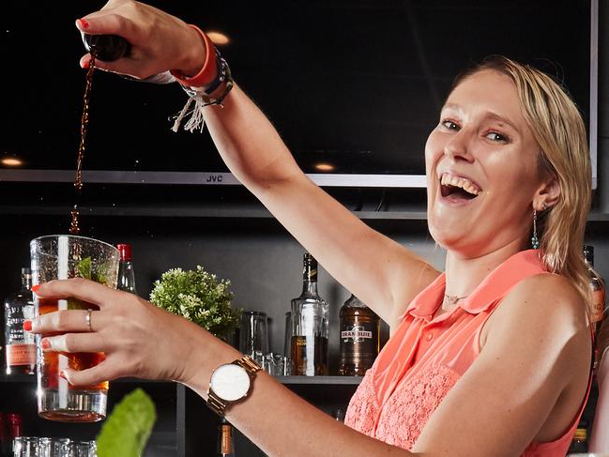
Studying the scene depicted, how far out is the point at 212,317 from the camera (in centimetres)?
229

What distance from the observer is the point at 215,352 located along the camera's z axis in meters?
0.86

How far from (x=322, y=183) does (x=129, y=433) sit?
6.81 ft

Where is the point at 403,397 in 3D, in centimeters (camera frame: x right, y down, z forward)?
(13, 22, 124)

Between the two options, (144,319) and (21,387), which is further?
(21,387)

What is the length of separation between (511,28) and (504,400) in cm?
169

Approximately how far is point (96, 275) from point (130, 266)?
1.64 metres

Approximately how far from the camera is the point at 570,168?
132 cm

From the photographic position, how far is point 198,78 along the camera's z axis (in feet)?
4.04

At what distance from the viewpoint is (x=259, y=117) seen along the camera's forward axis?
1.39 m

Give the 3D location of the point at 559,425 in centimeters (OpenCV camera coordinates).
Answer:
(30, 23, 115)

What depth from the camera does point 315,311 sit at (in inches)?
94.6

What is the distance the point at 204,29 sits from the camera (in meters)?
2.56

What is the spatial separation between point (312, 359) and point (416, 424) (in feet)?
3.76

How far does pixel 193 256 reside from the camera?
8.68ft

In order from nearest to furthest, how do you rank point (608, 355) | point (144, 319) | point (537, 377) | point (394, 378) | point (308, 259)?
1. point (144, 319)
2. point (537, 377)
3. point (394, 378)
4. point (608, 355)
5. point (308, 259)

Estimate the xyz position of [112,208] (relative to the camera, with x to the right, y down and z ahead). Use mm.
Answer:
(-483, -49, 2433)

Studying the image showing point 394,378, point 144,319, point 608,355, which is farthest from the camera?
point 608,355

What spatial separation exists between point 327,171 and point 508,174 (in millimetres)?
1190

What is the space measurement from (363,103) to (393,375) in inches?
52.3

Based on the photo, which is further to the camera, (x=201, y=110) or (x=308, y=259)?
(x=308, y=259)

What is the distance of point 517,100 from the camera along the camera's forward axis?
4.33ft

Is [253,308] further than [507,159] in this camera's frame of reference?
Yes
